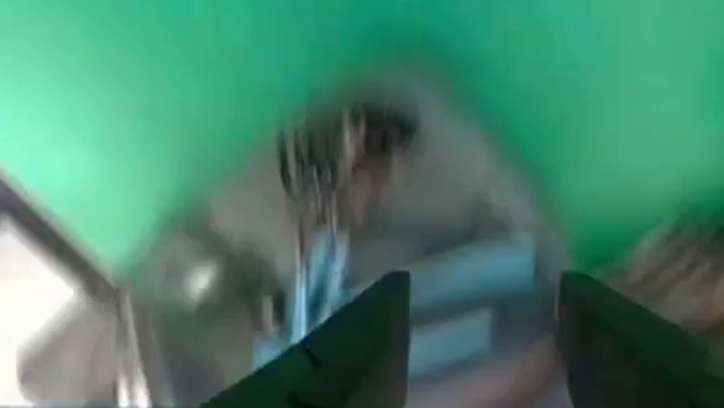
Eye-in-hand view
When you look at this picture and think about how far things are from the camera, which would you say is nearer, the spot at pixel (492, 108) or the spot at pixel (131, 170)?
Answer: the spot at pixel (492, 108)
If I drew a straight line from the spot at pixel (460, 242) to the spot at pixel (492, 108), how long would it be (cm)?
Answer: 6.5 centimetres
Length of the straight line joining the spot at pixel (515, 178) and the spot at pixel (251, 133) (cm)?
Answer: 11.8 centimetres
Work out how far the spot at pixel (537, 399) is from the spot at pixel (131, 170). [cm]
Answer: 20.9 centimetres
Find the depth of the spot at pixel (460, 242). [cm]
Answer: 26.5 centimetres
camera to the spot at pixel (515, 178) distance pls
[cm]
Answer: 24.9 centimetres
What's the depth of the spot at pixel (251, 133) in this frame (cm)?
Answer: 26.3 centimetres
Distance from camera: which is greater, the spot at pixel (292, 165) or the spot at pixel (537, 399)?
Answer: the spot at pixel (292, 165)
